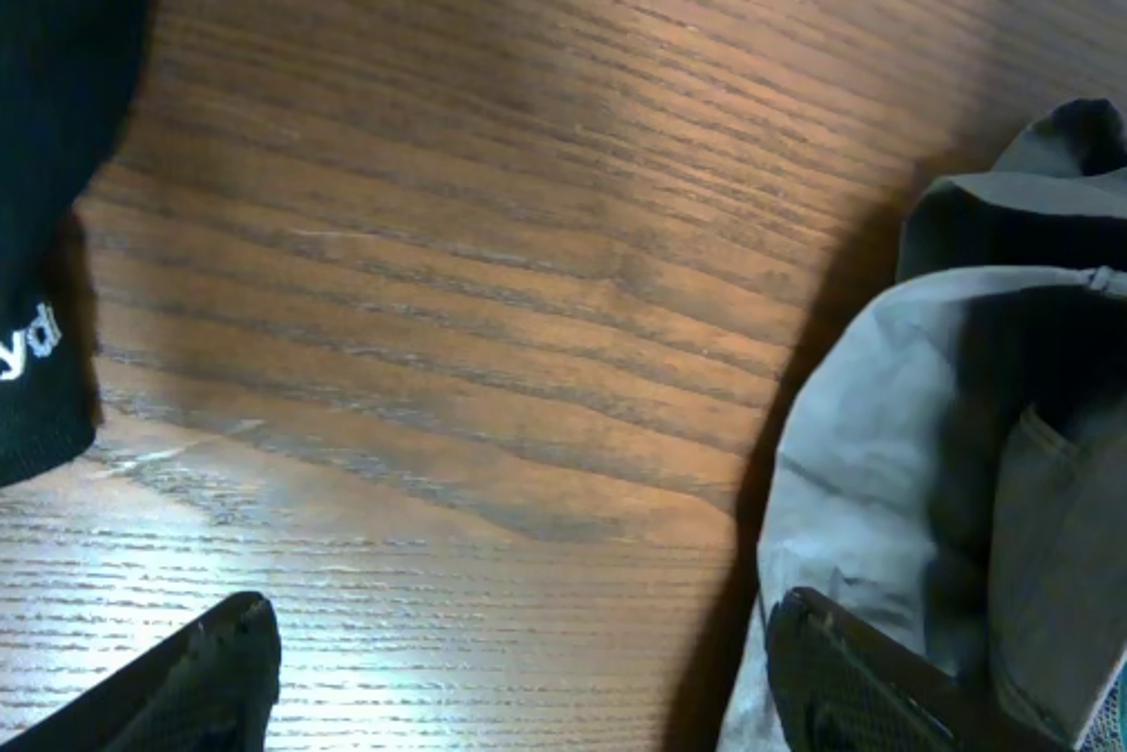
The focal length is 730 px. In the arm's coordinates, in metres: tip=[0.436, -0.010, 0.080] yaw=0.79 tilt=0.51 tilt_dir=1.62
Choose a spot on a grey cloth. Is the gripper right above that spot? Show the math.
Grey cloth: at (1007, 440)
Where the gripper would land: (396, 480)
Gap right in the image ≈ 0.178 m
Gap up in the image ≈ 0.004 m
Image right, in the arm's axes = (cos(yaw), sin(yaw)) = (cos(0.79), sin(0.79)) = (0.704, 0.710)
Image up, in the arm's axes = (-sin(yaw), cos(yaw)) = (-0.710, 0.704)
Move = gap right · image right + gap up · image up = 0.178 · (0.704, 0.710) + 0.004 · (-0.710, 0.704) = (0.122, 0.129) m
New position = tip + move = (0.436, -0.010) + (0.122, 0.129) = (0.558, 0.119) m
Distance to move = √(0.122² + 0.129²) = 0.178 m
Lined up (within 0.02 m)? 0.178 ≥ 0.02, so no
